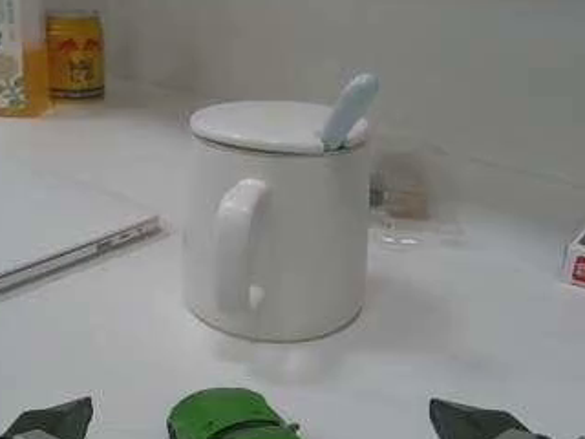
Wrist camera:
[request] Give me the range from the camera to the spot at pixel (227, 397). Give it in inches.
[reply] The depth is 10.2 inches.
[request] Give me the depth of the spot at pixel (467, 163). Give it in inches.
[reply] The depth is 24.1 inches.
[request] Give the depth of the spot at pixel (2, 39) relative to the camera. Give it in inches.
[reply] I'd say 25.4 inches.
